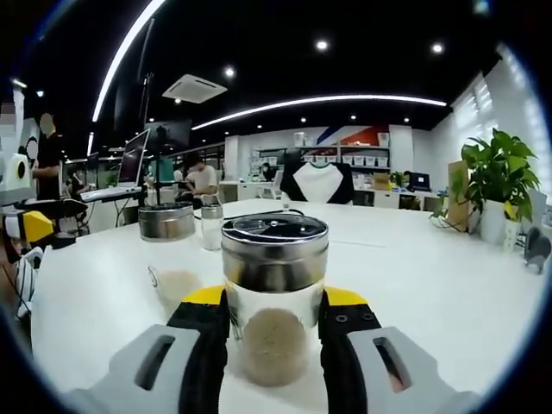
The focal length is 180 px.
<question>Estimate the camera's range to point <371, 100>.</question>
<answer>3418 mm.</answer>
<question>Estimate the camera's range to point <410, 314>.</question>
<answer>136 mm.</answer>
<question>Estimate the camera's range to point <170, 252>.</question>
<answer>126 mm.</answer>
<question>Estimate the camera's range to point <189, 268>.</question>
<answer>138 mm.</answer>
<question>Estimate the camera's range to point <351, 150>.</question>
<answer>4481 mm.</answer>
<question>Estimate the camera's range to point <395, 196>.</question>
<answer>2187 mm.</answer>
